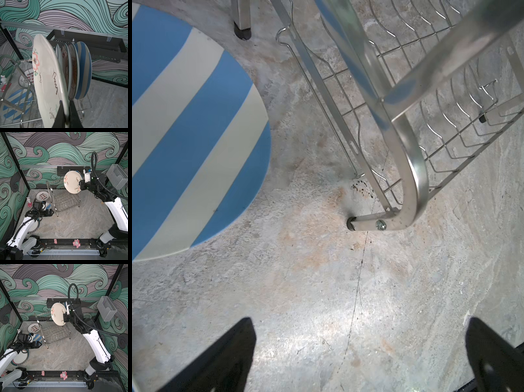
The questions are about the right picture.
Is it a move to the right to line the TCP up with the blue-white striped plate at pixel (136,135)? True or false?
False.
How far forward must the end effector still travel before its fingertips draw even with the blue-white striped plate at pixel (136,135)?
131 millimeters.
